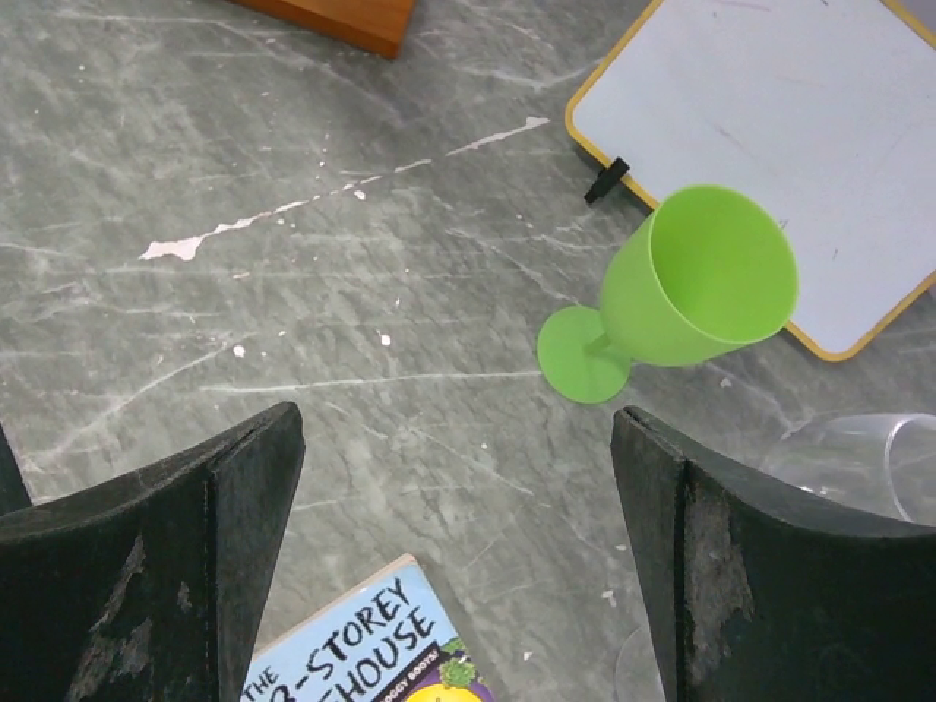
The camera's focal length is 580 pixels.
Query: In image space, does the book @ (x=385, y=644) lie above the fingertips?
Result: No.
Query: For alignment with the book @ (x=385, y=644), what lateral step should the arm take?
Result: 50 mm to the left, more or less.
